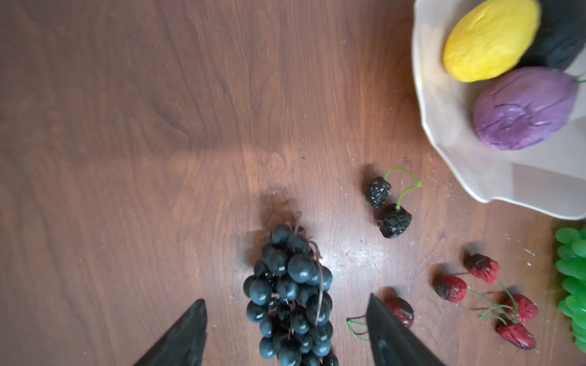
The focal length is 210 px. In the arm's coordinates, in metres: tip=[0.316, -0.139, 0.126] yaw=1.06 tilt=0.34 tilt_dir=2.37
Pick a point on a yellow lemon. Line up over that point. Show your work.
Yellow lemon: at (491, 37)
Spot straight below the gripper: (277, 240)
Offset right in the image ≈ 0.157 m
Offset up in the image ≈ 0.148 m
Image right, in the arm's axes = (cos(yaw), sin(yaw)) = (cos(1.06), sin(1.06)) = (0.489, 0.872)
Image up, in the arm's axes = (-sin(yaw), cos(yaw)) = (-0.872, 0.489)
Move = offset right × image right + offset up × image up = 0.157 × (0.489, 0.872) + 0.148 × (-0.872, 0.489) = (-0.052, 0.209) m
New position = tip + move = (0.316, -0.139) + (-0.052, 0.209) = (0.264, 0.070) m
Length of the move = √((-0.052)² + 0.209²) = 0.215 m
Already lined up (within 0.02 m)? 0.215 ≥ 0.02, so no
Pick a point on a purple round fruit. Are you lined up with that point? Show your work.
Purple round fruit: at (523, 107)
Spot straight below the gripper: (277, 240)
Offset right in the image ≈ 0.189 m
Offset up in the image ≈ 0.101 m
Image right, in the arm's axes = (cos(yaw), sin(yaw)) = (cos(1.06), sin(1.06)) = (0.489, 0.872)
Image up, in the arm's axes = (-sin(yaw), cos(yaw)) = (-0.872, 0.489)
Move = offset right × image right + offset up × image up = 0.189 × (0.489, 0.872) + 0.101 × (-0.872, 0.489) = (0.004, 0.214) m
New position = tip + move = (0.316, -0.139) + (0.004, 0.214) = (0.320, 0.075) m
Length of the move = √(0.004² + 0.214²) = 0.214 m
Lined up (within 0.02 m)? 0.214 ≥ 0.02, so no
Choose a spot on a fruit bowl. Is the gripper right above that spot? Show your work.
Fruit bowl: at (532, 184)
Spot straight below the gripper: (277, 240)
Offset right in the image ≈ 0.218 m
Offset up in the image ≈ 0.044 m
Image right, in the arm's axes = (cos(yaw), sin(yaw)) = (cos(1.06), sin(1.06)) = (0.489, 0.872)
Image up, in the arm's axes = (-sin(yaw), cos(yaw)) = (-0.872, 0.489)
Move = offset right × image right + offset up × image up = 0.218 × (0.489, 0.872) + 0.044 × (-0.872, 0.489) = (0.068, 0.212) m
New position = tip + move = (0.316, -0.139) + (0.068, 0.212) = (0.384, 0.073) m
Length of the move = √(0.068² + 0.212²) = 0.223 m
Lined up (within 0.02 m)? 0.223 ≥ 0.02, so no
